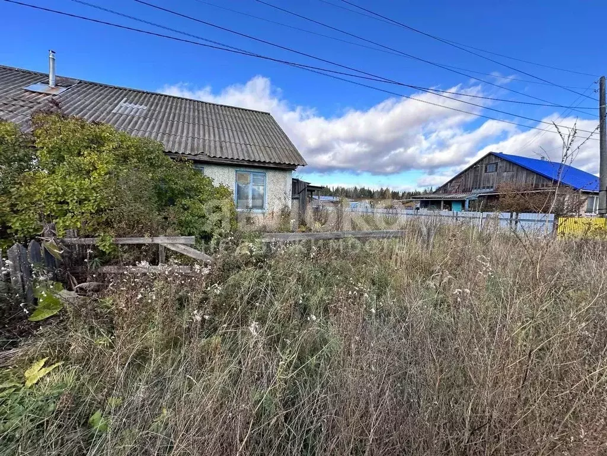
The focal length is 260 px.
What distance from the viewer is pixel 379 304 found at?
303cm

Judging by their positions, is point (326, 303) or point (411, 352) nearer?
point (411, 352)

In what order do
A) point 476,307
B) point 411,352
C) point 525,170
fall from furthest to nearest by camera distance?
point 525,170 > point 476,307 > point 411,352

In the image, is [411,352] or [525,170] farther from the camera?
[525,170]

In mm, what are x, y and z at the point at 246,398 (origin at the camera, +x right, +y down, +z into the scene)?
(-353, 1051, 1604)

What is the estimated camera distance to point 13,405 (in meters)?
1.73

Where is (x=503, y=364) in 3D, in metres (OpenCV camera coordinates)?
(1.30, 0.89, 1.69)

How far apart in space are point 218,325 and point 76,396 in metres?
1.10

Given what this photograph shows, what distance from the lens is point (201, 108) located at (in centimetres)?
1318

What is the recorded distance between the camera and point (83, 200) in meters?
3.99

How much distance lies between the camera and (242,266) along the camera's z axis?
138 inches

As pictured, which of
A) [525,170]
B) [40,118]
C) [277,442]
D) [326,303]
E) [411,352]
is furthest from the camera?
[525,170]

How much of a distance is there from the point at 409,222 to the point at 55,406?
24.2 ft

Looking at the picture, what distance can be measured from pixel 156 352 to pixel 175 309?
50 centimetres

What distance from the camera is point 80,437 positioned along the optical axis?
5.06 ft

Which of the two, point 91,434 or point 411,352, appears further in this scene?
point 411,352

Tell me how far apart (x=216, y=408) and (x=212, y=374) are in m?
0.27

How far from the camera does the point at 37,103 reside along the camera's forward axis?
30.0 ft

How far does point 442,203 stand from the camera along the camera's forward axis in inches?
1237

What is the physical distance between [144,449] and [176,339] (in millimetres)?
1019

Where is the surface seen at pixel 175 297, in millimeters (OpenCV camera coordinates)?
(-1325, 719, 2686)

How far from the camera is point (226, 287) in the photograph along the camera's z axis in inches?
118

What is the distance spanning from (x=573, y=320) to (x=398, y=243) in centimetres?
308
